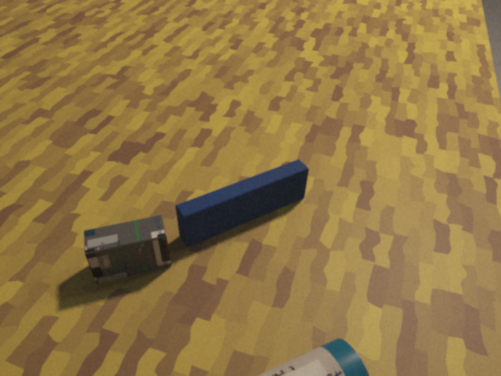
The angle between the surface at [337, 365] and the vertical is 89 deg.
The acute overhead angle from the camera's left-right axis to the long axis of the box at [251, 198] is 31 deg.
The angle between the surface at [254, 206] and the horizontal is 90 deg.
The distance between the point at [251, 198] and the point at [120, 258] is 12.7 cm.
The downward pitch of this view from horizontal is 43 deg.
